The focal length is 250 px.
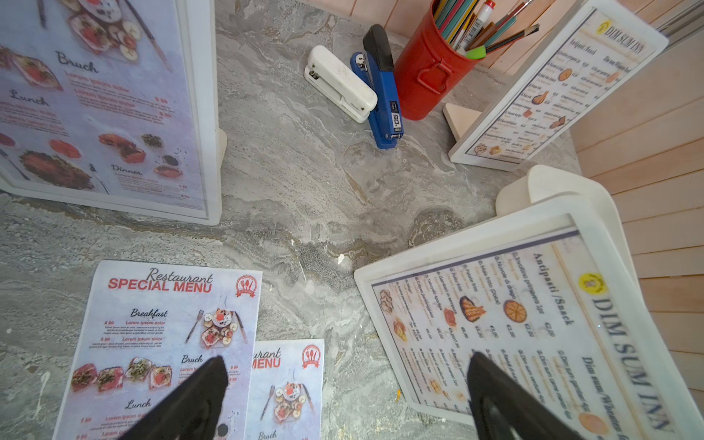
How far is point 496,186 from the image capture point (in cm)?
44.0

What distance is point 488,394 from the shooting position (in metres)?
0.080

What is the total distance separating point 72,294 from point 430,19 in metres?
0.446

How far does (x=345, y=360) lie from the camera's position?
276mm

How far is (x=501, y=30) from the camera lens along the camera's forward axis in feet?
0.996

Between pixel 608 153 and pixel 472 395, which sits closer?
pixel 472 395

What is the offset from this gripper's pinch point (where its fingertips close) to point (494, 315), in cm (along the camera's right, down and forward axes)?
(11.4, 1.4, 9.3)

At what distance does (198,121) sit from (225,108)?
15.9 cm

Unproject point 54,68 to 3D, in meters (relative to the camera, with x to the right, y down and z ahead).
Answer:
(-0.156, -0.079, 0.132)

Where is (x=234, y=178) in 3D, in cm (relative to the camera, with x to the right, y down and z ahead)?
(-12.6, -4.9, 27.9)

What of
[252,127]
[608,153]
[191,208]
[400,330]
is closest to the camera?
[191,208]

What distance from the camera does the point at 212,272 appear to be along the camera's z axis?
0.248m

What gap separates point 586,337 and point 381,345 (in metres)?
0.191

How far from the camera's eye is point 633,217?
0.547 metres

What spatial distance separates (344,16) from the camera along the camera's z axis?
15.89 inches

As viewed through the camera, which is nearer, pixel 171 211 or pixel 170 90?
pixel 170 90

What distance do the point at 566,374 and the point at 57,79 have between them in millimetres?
353

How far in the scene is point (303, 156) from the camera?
0.316 metres

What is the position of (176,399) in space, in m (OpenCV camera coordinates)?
(-0.050, 0.048, 0.072)

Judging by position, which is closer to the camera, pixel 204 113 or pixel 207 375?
pixel 207 375

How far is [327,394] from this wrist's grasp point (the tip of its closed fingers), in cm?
20.4

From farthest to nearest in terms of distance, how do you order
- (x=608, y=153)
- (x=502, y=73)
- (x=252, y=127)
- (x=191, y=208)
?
(x=608, y=153), (x=502, y=73), (x=252, y=127), (x=191, y=208)

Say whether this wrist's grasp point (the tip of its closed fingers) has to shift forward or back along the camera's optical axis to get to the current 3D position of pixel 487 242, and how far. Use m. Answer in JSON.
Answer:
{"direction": "forward", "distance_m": 0.083}

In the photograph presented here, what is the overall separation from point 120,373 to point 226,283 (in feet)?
0.335

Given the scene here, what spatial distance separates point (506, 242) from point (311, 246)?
19.5 centimetres

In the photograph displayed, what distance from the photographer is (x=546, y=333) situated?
16.7 cm

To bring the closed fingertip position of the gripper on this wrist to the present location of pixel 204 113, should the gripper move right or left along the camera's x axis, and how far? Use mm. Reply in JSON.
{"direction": "left", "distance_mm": 89}
